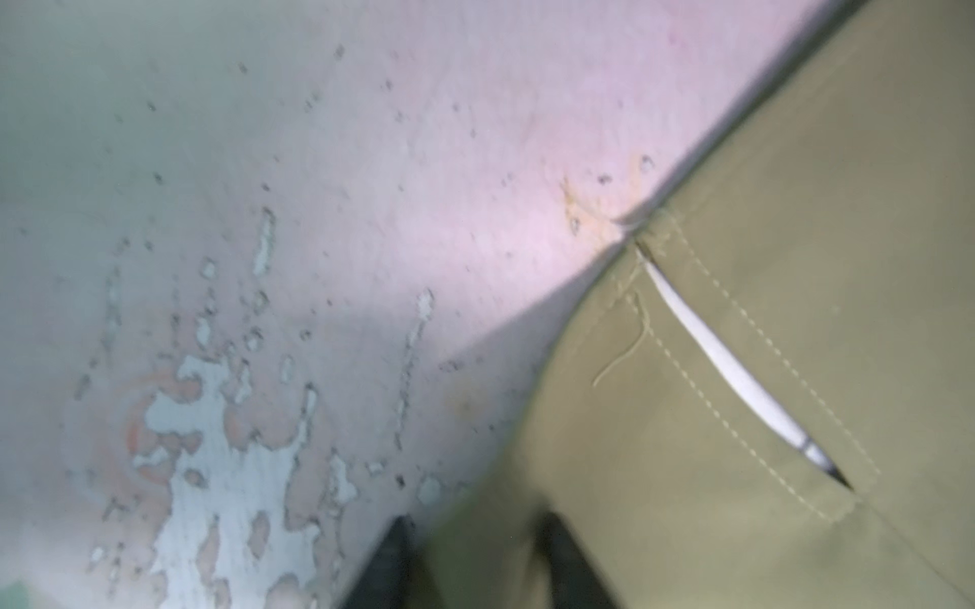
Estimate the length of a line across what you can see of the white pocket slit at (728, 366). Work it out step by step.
Physical size ≈ 6.5 cm
Edges: (654, 284), (824, 472)
Size in the image = √((824 - 654)² + (472 - 284)²) = 253 px
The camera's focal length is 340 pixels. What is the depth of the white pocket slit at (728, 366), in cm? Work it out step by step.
Depth = focal length × physical size / size in the image = 340 × 6.5 / 253 = 8.7 cm
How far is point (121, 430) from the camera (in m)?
0.09
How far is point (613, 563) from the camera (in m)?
0.09
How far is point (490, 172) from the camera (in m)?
0.09
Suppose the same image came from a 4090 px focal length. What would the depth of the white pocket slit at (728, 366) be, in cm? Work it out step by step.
Depth = focal length × physical size / size in the image = 4090 × 6.5 / 253 = 105.1 cm
